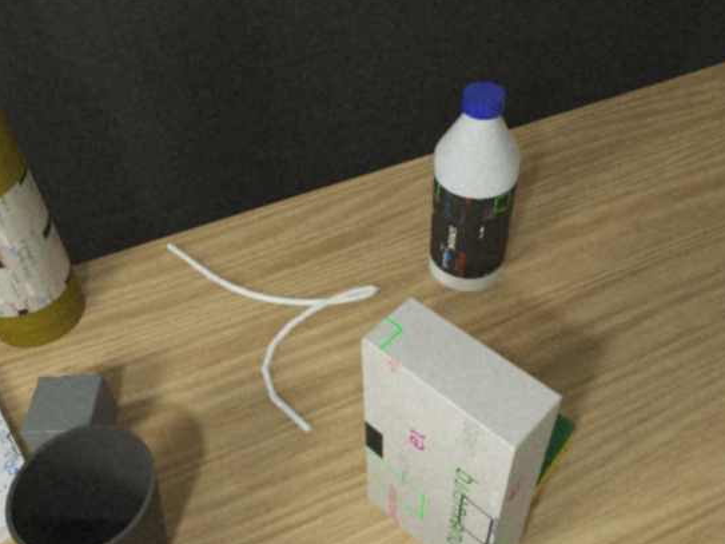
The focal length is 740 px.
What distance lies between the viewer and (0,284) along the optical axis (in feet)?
1.810

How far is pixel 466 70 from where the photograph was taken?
3.474 feet

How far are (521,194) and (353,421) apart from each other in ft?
0.982

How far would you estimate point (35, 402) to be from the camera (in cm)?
51.6

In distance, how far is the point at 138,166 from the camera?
93.5 cm

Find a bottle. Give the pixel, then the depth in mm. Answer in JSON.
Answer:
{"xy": [473, 193], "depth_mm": 558}

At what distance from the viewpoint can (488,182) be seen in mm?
550

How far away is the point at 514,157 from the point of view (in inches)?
21.88

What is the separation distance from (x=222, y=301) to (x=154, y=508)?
23.7 cm

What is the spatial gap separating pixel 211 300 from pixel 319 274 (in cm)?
9.6

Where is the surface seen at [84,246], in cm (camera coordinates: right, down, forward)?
(-36.9, -3.4, 98.3)

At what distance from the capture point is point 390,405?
404 millimetres

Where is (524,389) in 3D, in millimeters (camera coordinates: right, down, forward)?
(78, 57, 359)

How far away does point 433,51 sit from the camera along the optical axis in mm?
1011

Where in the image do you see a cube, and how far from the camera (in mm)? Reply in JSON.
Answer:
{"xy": [67, 406], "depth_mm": 513}
